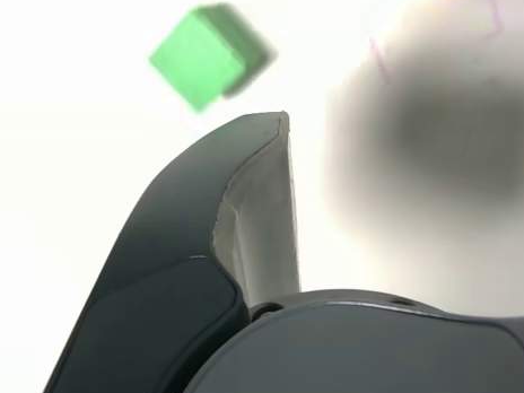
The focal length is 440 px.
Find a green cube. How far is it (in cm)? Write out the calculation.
Pixel: (211, 52)
Endpoints: (179, 22), (237, 85)
Size in pixels = sqrt((237 - 179)**2 + (85 - 22)**2) = 86 px
Real size ~ 4.0 cm
Depth = focal length * real size / size in pixels = 440 * 4.0 / 86 = 20.5 cm
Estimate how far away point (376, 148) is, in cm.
25.9
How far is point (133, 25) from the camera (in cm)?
25.8
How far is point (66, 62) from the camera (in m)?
0.28
